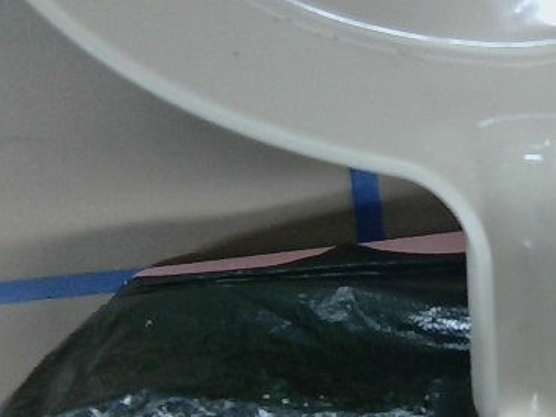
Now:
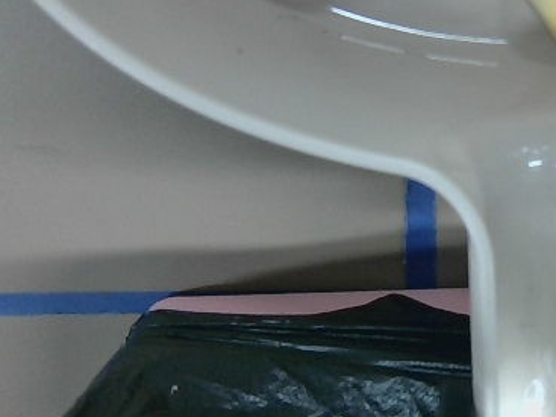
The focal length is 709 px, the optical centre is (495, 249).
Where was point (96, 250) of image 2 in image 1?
[79, 231]
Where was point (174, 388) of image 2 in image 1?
[149, 323]
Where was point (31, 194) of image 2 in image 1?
[19, 182]
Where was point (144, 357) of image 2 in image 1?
[122, 305]
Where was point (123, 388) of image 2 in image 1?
[103, 328]
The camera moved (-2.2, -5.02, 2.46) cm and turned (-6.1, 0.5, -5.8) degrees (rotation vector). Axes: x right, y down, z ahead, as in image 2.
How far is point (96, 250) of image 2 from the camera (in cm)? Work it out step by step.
Match in image 1: (79, 231)
Lens distortion: small
Without the rotation = (79, 231) rotated by (6.1, -0.5, 5.8) degrees = (74, 112)
Disparity in y = 112 - 250 = -138 px
Pixels from centre = 112 - 249 = -137 px
Depth = (focal length * move down - pixels from centre * move ahead) / disparity = (709 * (-5.02) - (-137) * 2.46) / (-138) = (-3559.18 - (-337.02)) / (-138) = -3222.16 / (-138) = 23.3 cm
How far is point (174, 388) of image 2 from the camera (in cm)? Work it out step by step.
Match in image 1: (149, 323)
Lens distortion: small
Without the rotation = (149, 323) rotated by (6.1, -0.5, 5.8) degrees = (140, 212)
Disparity in y = 212 - 388 = -176 px
Pixels from centre = 212 - 249 = -37 px
Depth = (focal length * move down - pixels from centre * move ahead) / disparity = (709 * (-5.02) - (-37) * 2.46) / (-176) = (-3559.18 - (-91.02)) / (-176) = -3468.16 / (-176) = 19.7 cm
